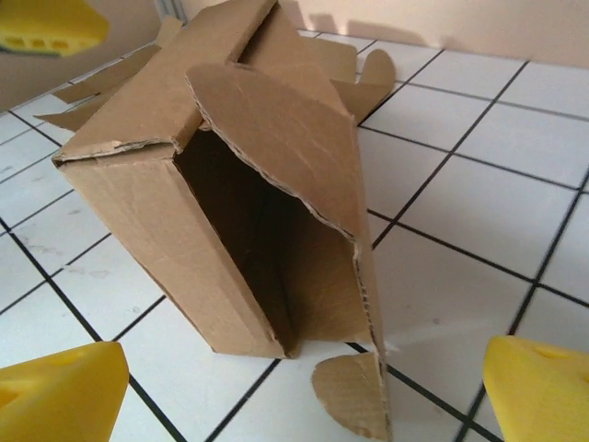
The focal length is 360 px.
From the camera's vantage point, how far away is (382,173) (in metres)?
0.320

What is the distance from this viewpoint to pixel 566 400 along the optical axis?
6.5cm

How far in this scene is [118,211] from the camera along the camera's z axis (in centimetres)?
13.4

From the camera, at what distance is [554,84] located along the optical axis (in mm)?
372

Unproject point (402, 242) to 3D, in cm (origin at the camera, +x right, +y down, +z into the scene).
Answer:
(7.9, 1.3, 26.4)

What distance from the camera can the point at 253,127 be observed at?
7.6 centimetres

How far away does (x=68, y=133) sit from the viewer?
47.1cm

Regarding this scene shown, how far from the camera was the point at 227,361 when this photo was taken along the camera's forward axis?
22.2 cm

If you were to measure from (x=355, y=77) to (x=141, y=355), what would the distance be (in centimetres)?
38.4

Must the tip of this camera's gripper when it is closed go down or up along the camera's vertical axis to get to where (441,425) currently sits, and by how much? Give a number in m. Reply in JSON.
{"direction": "down", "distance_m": 0.067}

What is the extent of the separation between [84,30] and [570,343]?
0.341 metres

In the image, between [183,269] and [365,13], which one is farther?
[365,13]

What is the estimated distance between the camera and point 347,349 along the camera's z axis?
21.6 cm

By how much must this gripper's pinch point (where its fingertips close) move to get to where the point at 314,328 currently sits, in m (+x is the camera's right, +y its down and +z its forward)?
(0.010, 0.030, 0.134)

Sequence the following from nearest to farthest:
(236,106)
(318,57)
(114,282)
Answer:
(236,106)
(114,282)
(318,57)

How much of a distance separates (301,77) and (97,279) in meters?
0.237

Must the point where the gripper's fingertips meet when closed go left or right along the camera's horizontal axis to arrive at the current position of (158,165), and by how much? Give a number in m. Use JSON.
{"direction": "left", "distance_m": 0.044}

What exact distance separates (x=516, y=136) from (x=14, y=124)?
638 mm

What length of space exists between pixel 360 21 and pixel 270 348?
49.2 centimetres

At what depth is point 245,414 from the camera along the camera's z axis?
199mm

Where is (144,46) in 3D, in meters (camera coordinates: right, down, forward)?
(-0.306, -0.363, 0.735)

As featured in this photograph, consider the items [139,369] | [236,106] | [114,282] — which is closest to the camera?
[236,106]

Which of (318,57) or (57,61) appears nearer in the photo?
(318,57)

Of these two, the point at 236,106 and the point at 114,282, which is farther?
the point at 114,282

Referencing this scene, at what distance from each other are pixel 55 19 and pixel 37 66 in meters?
0.493

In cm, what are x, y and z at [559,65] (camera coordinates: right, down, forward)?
(29.1, -17.5, 39.6)

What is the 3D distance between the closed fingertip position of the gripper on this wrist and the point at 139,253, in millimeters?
94
